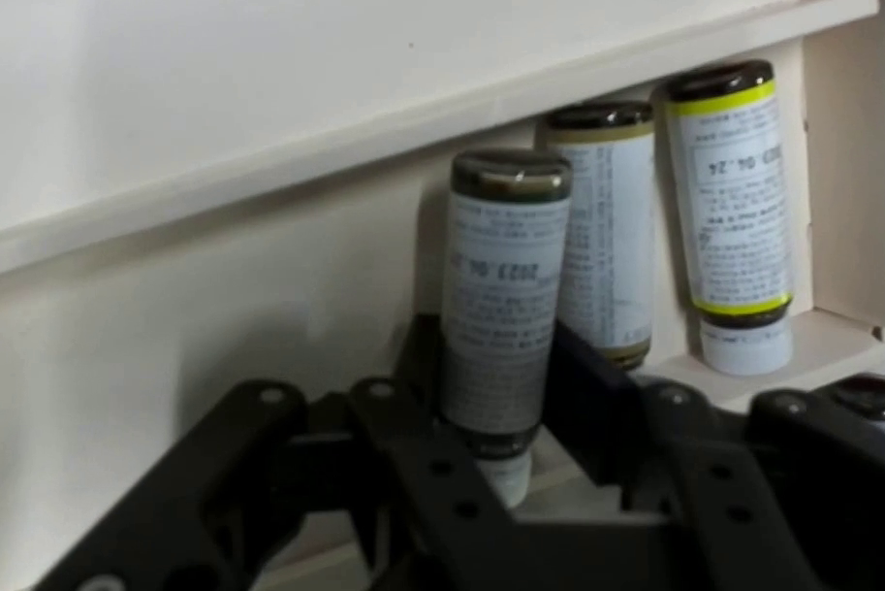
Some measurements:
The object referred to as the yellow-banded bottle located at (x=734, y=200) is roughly 8 centimetres long.
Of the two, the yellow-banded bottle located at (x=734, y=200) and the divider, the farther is the yellow-banded bottle.
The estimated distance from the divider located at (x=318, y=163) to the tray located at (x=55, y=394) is 9 centimetres.
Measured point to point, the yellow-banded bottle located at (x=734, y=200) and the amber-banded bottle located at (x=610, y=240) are 3 centimetres apart.
